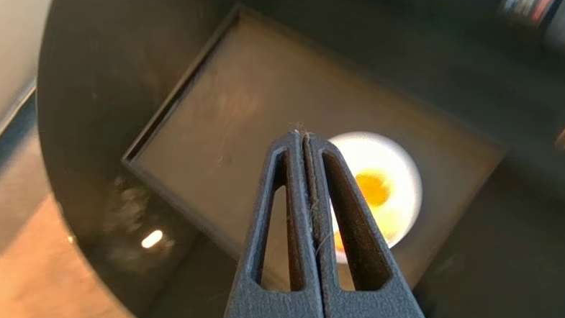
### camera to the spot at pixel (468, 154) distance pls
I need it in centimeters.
46.7 centimeters

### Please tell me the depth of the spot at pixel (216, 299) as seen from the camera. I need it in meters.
0.501 meters

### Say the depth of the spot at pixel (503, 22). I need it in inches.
19.7 inches

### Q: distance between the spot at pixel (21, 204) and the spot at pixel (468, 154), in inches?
42.6 inches

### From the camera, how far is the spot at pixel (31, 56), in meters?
1.021 meters

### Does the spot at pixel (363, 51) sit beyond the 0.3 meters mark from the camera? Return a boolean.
true

